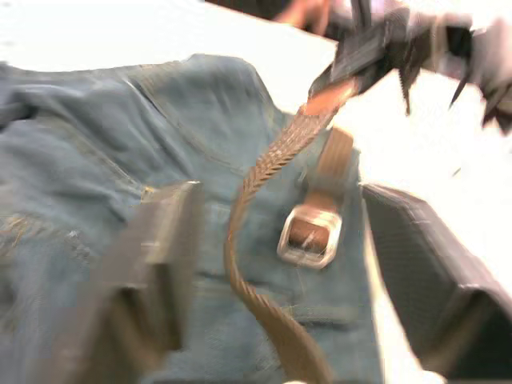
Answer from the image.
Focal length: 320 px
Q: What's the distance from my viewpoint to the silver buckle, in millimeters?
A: 260 mm
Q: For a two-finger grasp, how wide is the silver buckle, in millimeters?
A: 45 mm
